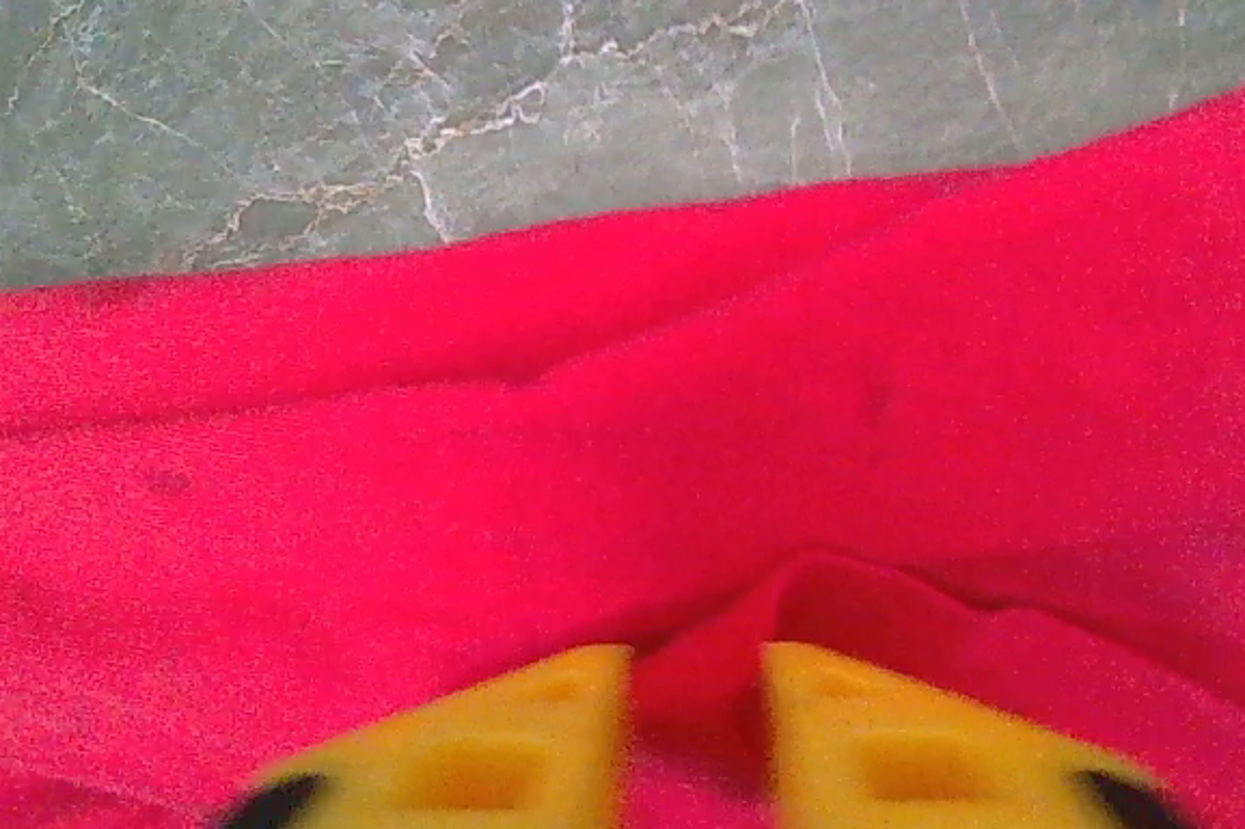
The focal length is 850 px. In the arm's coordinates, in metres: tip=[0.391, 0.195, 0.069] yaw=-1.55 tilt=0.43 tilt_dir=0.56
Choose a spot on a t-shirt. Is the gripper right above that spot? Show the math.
T-shirt: at (859, 391)
Spot straight below the gripper: (750, 581)
Error right in the picture ≈ 0.016 m
Error up in the picture ≈ 0.029 m
Picture right, in the arm's axes = (cos(yaw), sin(yaw)) = (cos(-1.55), sin(-1.55)) = (0.021, -1.000)
Picture up, in the arm's axes = (-sin(yaw), cos(yaw)) = (1.000, 0.021)
Move = error right × picture right + error up × picture up = 0.016 × (0.021, -1.000) + 0.029 × (1.000, 0.021) = (0.029, -0.015) m
Goal = tip + move = (0.391, 0.195) + (0.029, -0.015) = (0.420, 0.180) m
Distance to move = √(0.029² + (-0.015)²) = 0.033 m
Lined up (within 0.02 m)? 0.033 ≥ 0.02, so no
